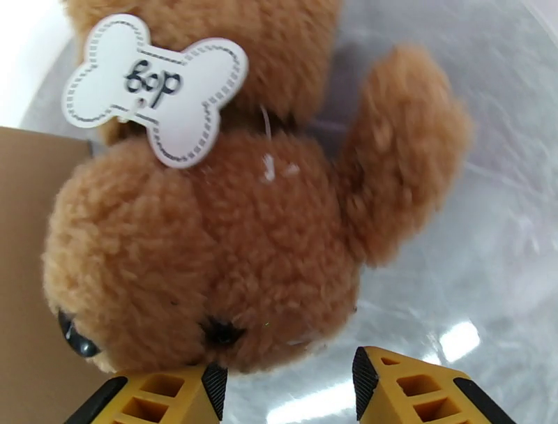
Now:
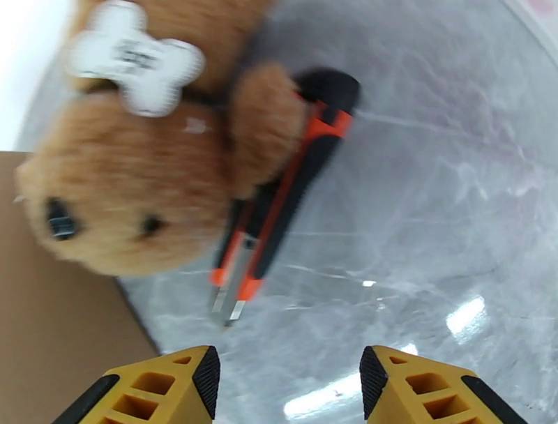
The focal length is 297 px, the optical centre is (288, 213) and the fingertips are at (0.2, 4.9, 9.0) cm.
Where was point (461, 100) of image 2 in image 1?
[530, 156]
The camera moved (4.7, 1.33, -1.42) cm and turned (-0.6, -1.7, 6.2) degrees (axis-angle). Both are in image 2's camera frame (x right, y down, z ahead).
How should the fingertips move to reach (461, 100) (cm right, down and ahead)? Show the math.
Match in image 1: (530, 156)
Lens distortion: too large to triangulate
Estimated depth: about 13.7 cm
Right of the camera: about 9.9 cm
Down from the camera: about -6.5 cm
Offset = (right, down, depth) - fingertips = (9.9, -6.5, 13.7) - (0.2, 4.9, 9.0) = (9.7, -11.4, 4.7) cm
Between the fingers? no
